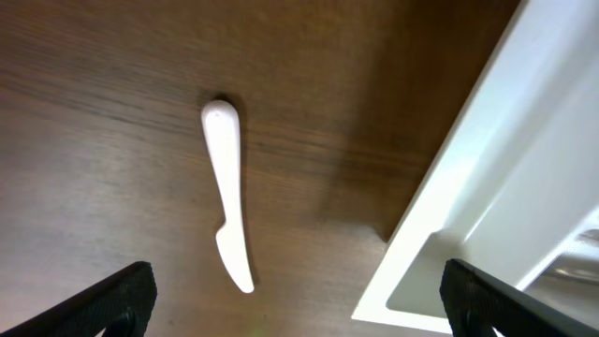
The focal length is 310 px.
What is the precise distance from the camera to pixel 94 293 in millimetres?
71

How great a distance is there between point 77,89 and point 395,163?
20.3 cm

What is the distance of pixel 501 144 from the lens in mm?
191

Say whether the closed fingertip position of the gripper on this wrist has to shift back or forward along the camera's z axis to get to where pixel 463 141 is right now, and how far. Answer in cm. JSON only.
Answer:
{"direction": "forward", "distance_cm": 3.8}

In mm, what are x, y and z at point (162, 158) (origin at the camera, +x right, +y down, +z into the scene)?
(-93, -7, 204)

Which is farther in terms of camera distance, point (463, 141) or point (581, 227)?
point (581, 227)

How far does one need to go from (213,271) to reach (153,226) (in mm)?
64

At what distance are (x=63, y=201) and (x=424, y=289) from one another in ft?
0.903

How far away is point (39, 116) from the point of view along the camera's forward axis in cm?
19.1

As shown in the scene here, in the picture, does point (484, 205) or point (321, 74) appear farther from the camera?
point (484, 205)

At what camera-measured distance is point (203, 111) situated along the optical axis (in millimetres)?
181

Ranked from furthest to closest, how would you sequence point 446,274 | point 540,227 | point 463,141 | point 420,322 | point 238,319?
point 238,319, point 420,322, point 540,227, point 463,141, point 446,274

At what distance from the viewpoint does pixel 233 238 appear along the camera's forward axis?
0.781 feet

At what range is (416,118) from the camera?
184mm

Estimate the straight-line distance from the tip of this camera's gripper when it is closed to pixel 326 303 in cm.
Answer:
21.0

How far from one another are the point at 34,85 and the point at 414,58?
0.223 metres

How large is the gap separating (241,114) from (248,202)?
0.068m

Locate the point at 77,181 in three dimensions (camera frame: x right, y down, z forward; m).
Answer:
(-0.161, 0.009, 0.216)

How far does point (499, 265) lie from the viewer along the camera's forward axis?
199 mm

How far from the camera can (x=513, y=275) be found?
187 mm

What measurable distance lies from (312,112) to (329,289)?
16.8cm

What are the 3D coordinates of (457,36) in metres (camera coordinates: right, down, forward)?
(0.083, -0.071, 0.160)

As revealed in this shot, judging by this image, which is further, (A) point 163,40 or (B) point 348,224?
(B) point 348,224

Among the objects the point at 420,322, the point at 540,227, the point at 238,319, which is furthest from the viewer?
the point at 238,319

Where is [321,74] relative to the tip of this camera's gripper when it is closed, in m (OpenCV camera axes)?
(0.013, -0.087, 0.077)

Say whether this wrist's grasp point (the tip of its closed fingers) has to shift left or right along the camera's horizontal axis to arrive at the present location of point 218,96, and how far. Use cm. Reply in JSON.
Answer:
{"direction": "left", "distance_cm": 4.8}

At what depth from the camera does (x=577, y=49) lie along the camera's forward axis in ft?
0.527
